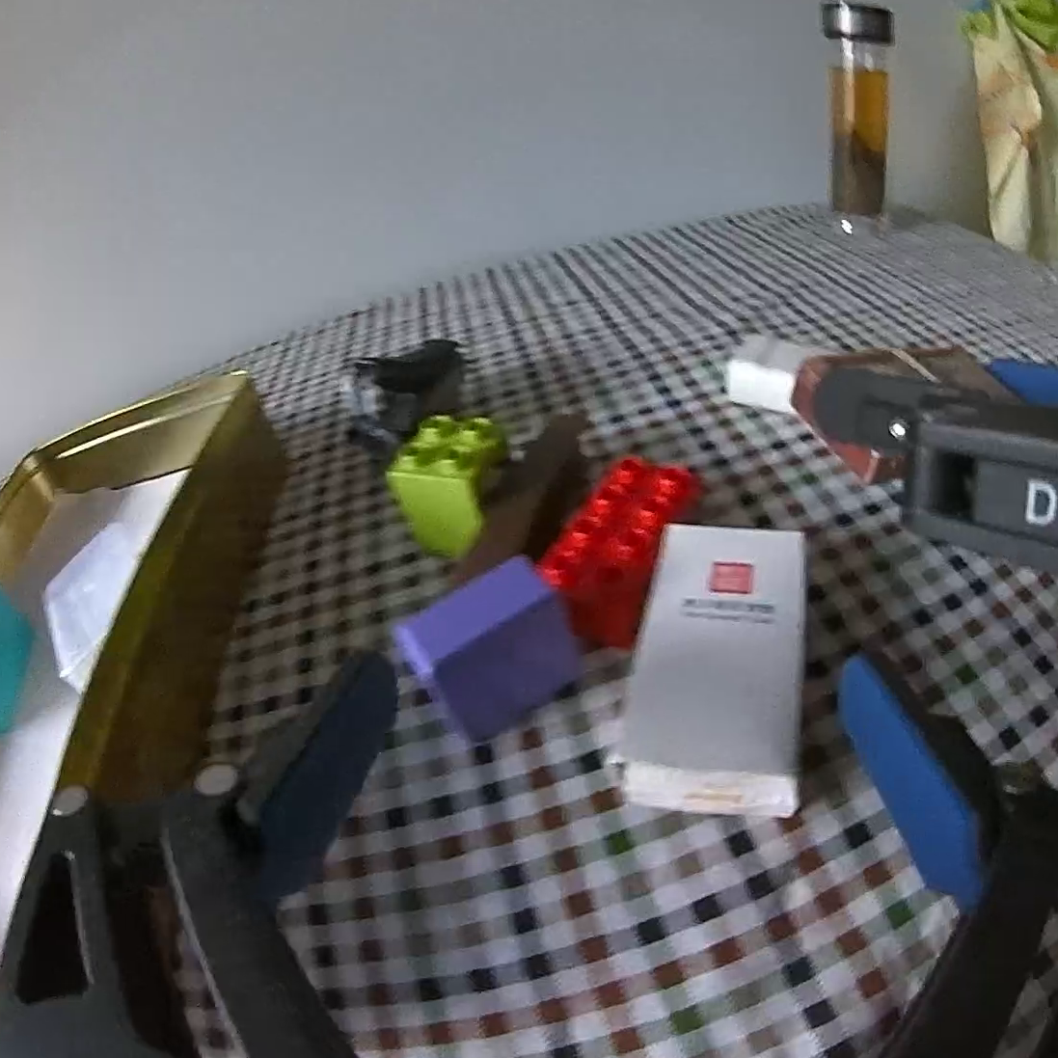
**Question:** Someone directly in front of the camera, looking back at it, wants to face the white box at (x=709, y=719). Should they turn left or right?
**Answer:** left

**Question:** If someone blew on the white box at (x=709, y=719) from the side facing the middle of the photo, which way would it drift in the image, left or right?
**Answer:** right

